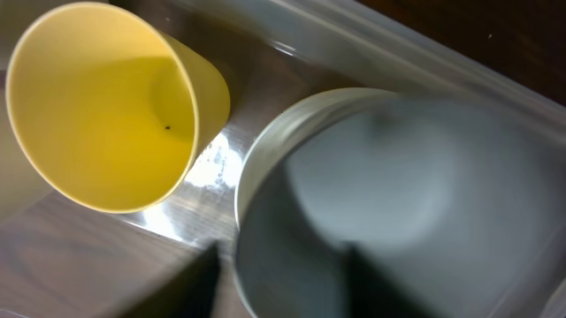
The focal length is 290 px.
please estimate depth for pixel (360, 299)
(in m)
0.08
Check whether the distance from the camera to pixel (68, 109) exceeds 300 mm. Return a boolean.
False
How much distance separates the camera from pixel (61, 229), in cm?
22
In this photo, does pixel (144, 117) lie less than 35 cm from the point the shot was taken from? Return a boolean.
True
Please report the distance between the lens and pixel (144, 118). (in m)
0.18
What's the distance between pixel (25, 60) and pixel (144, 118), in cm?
7
